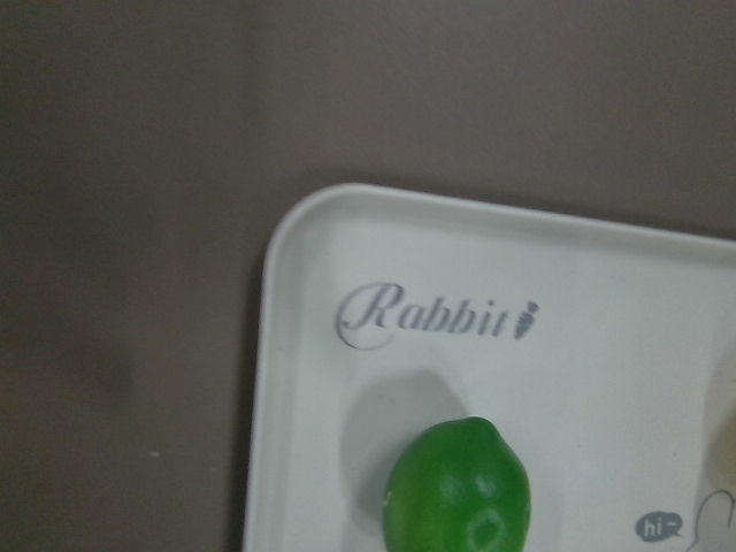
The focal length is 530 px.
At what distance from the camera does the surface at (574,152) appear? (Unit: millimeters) About 231 mm.
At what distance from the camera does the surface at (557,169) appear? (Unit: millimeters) About 230 mm.
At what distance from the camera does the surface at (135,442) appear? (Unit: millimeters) About 202 mm.
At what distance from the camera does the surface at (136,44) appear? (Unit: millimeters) About 185 mm.
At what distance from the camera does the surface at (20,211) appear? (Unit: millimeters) About 183 mm.
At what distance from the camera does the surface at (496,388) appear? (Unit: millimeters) About 235 mm.
